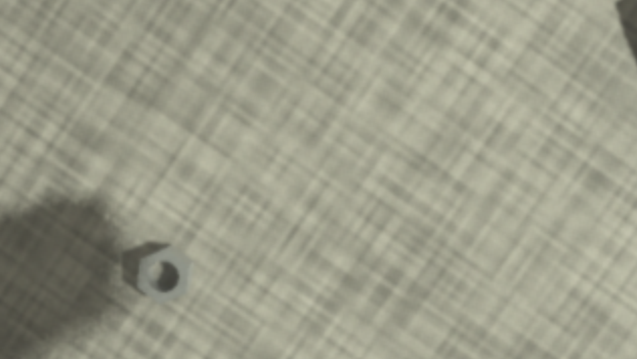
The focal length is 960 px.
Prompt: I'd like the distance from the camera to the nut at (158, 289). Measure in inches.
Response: 7.5 in.

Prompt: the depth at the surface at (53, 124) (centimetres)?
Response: 19.1 cm.

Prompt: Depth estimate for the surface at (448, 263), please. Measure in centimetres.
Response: 19.0 cm.

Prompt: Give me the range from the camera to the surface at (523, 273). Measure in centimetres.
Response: 19.0 cm.

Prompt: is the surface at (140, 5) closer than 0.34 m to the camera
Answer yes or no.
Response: Yes.

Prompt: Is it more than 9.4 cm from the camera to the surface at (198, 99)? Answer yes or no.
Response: Yes.

